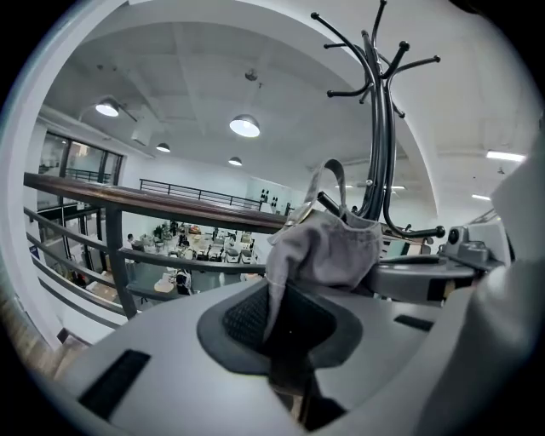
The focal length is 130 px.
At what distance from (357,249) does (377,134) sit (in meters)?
0.23

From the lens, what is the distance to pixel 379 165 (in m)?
0.18

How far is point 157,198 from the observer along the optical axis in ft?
1.05

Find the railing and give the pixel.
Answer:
(154, 200)

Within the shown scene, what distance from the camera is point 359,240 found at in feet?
0.32

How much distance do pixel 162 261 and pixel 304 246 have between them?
521mm

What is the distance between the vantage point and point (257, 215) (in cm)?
44.5

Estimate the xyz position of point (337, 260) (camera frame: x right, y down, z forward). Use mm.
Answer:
(52, 36, 97)

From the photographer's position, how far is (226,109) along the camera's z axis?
8.631ft

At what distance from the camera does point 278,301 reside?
87mm

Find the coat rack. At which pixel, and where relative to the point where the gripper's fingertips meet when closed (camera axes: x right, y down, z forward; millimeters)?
(379, 146), offset (183, -183, 69)

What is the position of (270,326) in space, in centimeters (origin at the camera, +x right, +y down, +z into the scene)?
(-0.4, 9.0, 8.7)

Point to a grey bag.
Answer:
(328, 248)

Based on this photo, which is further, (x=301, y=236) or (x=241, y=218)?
(x=241, y=218)

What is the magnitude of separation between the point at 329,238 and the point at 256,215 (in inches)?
14.25

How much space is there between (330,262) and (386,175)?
0.21 m

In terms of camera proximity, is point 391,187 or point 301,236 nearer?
point 301,236

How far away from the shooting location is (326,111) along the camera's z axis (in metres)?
2.31

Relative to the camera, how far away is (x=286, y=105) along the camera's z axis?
2.37 metres

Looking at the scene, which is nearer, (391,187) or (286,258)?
(286,258)
